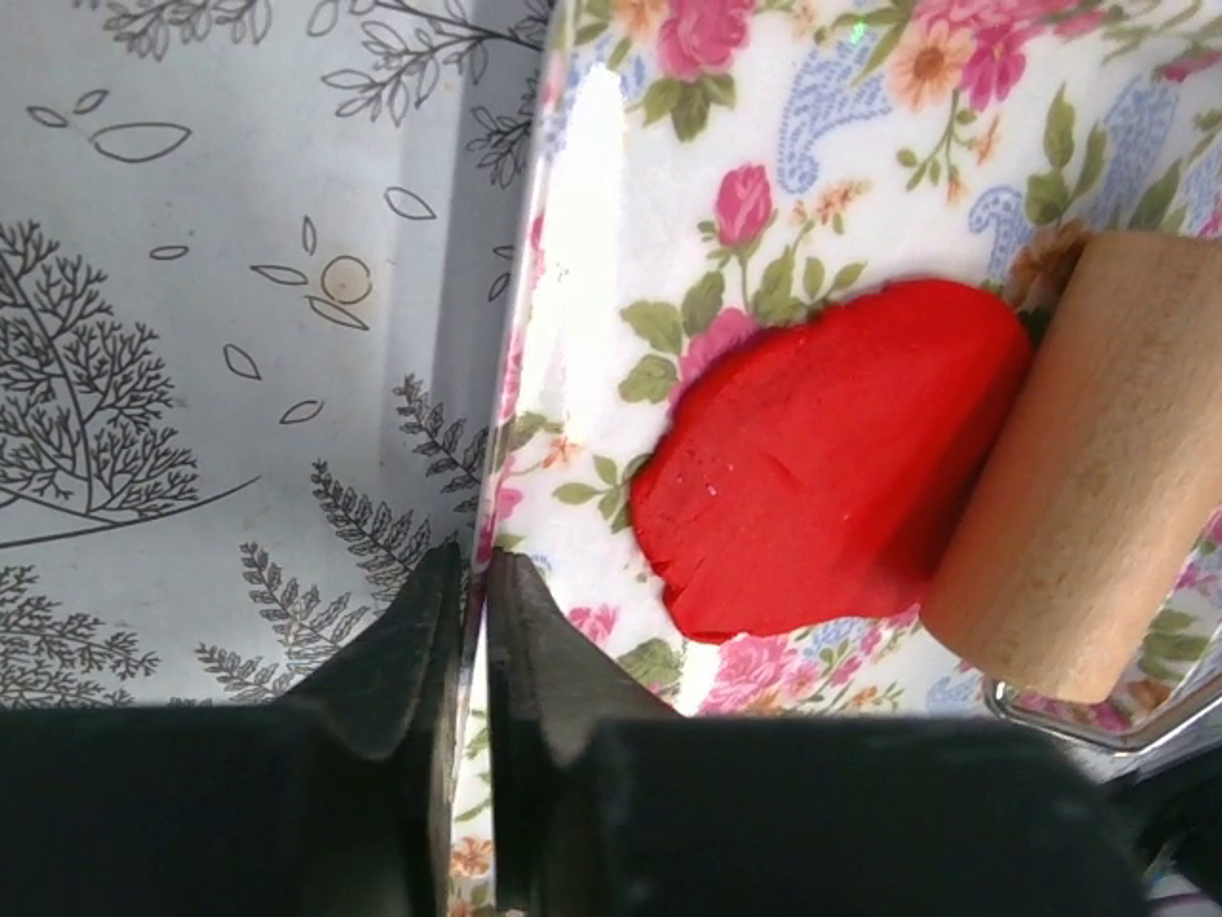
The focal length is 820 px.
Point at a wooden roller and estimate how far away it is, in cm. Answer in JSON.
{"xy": [1161, 371], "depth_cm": 15.5}
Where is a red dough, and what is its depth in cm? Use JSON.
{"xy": [802, 482], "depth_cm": 17.2}
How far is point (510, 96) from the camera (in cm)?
11.8
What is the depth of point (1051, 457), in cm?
16.8
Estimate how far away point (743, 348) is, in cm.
15.3
